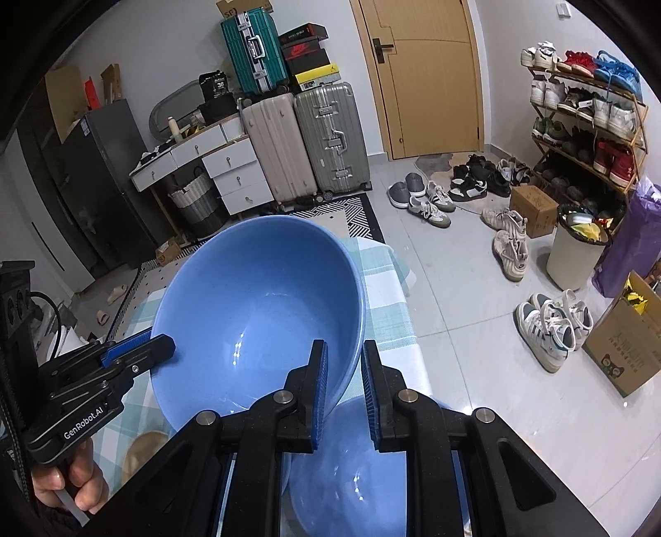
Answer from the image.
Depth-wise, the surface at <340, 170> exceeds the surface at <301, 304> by 137 cm.
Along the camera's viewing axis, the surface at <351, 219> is 150 cm out.
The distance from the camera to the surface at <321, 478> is 21 cm.
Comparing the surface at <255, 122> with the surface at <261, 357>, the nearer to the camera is the surface at <261, 357>.
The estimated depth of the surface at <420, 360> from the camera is 34 cm.
